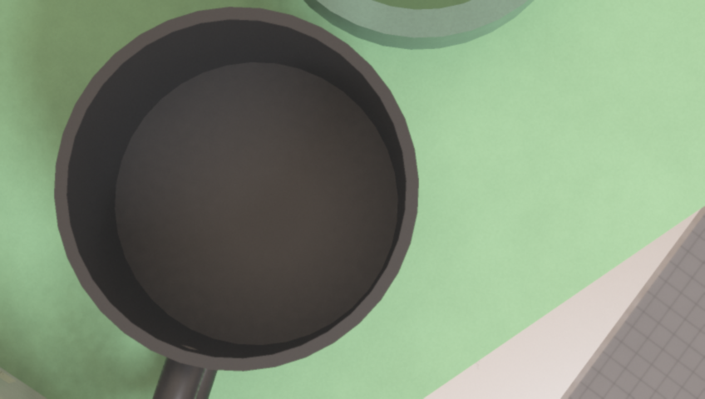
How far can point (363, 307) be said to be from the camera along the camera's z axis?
392 mm

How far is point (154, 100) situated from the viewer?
466mm

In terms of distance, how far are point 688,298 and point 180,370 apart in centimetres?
77.7

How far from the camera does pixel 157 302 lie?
47.1 centimetres

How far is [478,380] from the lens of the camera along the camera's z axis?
0.476 m

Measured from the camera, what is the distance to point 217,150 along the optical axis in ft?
1.552

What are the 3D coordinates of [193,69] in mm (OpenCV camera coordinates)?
(-44, -36, 461)

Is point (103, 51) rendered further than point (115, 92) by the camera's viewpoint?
Yes

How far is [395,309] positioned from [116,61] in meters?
0.123

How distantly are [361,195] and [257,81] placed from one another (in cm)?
4.4

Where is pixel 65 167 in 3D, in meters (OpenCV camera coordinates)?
(-0.068, -0.008, 0.394)

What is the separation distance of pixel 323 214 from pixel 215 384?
0.057 meters

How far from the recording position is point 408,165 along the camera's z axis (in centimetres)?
39.4

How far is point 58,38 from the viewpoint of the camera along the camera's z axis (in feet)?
1.571

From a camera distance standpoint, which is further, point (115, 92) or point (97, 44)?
point (97, 44)

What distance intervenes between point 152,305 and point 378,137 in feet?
0.259

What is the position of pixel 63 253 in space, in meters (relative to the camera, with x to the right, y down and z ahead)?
(-0.082, 0.015, 0.476)

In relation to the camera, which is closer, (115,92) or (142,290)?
(115,92)

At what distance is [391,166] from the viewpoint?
1.551 feet

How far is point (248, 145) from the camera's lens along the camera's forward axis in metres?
0.473

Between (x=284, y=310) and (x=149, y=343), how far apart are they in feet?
0.276
